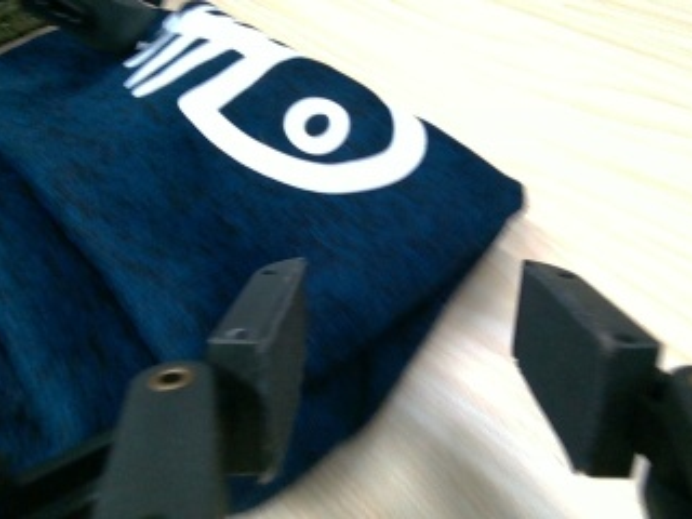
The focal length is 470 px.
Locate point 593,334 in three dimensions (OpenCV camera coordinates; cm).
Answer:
(3.8, 1.1, 7.0)

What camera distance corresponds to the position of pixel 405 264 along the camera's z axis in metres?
0.135

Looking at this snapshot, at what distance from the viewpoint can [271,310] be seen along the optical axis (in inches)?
3.04

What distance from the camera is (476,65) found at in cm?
23.1

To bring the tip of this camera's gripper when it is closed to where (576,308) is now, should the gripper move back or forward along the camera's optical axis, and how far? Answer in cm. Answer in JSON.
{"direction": "back", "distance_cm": 3.5}

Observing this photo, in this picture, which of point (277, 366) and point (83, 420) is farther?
point (83, 420)

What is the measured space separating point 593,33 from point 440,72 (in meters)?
0.087

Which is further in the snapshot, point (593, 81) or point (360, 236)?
point (593, 81)

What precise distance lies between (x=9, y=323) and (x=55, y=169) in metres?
0.052

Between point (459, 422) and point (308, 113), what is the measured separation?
4.39 inches

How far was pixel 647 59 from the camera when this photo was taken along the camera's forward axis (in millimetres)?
222

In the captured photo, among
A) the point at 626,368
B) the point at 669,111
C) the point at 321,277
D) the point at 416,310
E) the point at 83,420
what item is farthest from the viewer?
the point at 669,111

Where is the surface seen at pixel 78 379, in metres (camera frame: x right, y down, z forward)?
(-0.062, 0.028, 0.111)

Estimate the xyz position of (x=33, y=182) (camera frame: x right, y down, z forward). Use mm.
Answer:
(-101, -25, 156)

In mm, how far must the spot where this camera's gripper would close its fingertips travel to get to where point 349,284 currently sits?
20

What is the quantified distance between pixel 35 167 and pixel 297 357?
0.127 meters

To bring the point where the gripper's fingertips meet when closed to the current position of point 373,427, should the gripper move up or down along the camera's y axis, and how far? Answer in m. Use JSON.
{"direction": "down", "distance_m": 0.043}

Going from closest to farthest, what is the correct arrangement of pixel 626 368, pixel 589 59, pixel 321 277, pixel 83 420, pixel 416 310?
1. pixel 626 368
2. pixel 83 420
3. pixel 321 277
4. pixel 416 310
5. pixel 589 59

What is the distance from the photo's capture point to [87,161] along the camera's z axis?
159 millimetres

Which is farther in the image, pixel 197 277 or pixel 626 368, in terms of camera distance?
pixel 197 277

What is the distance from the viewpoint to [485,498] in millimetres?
124

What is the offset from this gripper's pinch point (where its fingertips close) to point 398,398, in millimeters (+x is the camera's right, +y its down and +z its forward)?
(3, 36, 30)

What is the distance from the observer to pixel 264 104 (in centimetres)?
16.6

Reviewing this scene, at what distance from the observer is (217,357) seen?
6.9 centimetres

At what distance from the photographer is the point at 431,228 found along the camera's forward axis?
13.9cm
